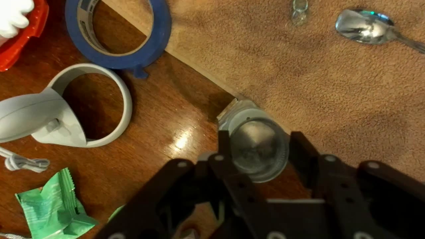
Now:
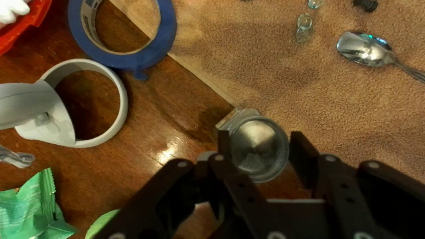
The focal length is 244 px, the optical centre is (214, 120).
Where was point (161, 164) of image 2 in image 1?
[168, 157]
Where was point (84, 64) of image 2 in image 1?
[87, 68]
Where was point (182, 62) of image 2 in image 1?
[180, 57]
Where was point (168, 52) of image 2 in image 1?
[166, 48]
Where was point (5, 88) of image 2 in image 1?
[15, 102]
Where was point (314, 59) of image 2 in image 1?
[312, 42]
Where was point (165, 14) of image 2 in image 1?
[158, 12]
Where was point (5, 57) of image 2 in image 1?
[14, 68]
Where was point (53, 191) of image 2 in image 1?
[73, 188]
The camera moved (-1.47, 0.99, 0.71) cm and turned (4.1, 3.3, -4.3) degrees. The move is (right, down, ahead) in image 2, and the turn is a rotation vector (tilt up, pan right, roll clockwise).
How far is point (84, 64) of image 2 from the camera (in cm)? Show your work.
In image 1: (87, 68)
Lens distortion: small
Corrected for the turn = (87, 68) rotated by (-4.1, -3.3, 4.3) degrees = (74, 75)
Parallax in y = 75 − 64 = 11 px
Pixels from centre = 75 − 120 = -45 px
Depth = (focal length × move down − pixels from centre × move ahead) ÷ parallax = (244 × 0.99 − (-45) × 0.71) ÷ 11 = (241.56 − (-31.95)) ÷ 11 = 273.51 ÷ 11 = 24.9 cm
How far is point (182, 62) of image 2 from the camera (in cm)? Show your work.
In image 1: (180, 57)
Lens distortion: small
Corrected for the turn = (180, 57) rotated by (-4.1, -3.3, 4.3) degrees = (170, 72)
Parallax in x = 170 − 182 = -12 px
Pixels from centre = 170 − 214 = -44 px
Depth = (focal length × move right − pixels from centre × move ahead) ÷ parallax = (244 × (-1.47) − (-44) × 0.71) ÷ (-12) = (-358.68 − (-31.24)) ÷ (-12) = -327.44 ÷ (-12) = 27.3 cm
